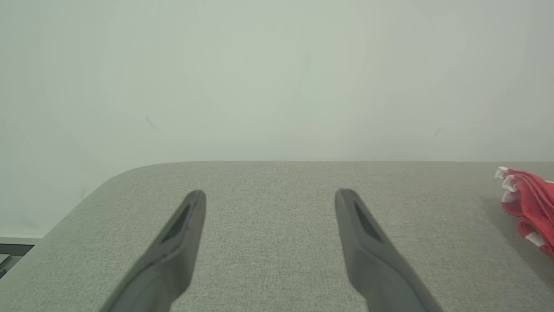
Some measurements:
Ranking the spot at pixel 73,215 and the spot at pixel 156,159 by distance from the camera, which comes out farther? Answer in a sentence. Ranking the spot at pixel 73,215 and the spot at pixel 156,159 by depth, the farther comes out as the spot at pixel 156,159.
What's the straight distance from the spot at pixel 451,153 over to the spot at pixel 285,102? Answer in a sentence. Going straight from the spot at pixel 451,153 to the spot at pixel 285,102 covers 364 millimeters.
Am I right that the spot at pixel 264,190 is closer to the camera than the spot at pixel 42,106, or not? Yes
I'm checking: the spot at pixel 451,153 further than 500 millimeters from the camera? Yes
The spot at pixel 543,138 is how far from the spot at pixel 156,159? Answer in a sentence. A straight line from the spot at pixel 156,159 to the spot at pixel 543,138 would be 817 millimeters long.
I'm wondering how far the spot at pixel 73,215 is from the spot at pixel 264,190. Answer in a sentence. The real-world distance between the spot at pixel 264,190 and the spot at pixel 73,215 is approximately 254 millimeters.
What's the distance to the spot at pixel 285,102 from the camera position? Answer in a sentence. The spot at pixel 285,102 sits 645 millimeters from the camera.
does the spot at pixel 543,138 sit further than 270 millimeters away from the lens Yes
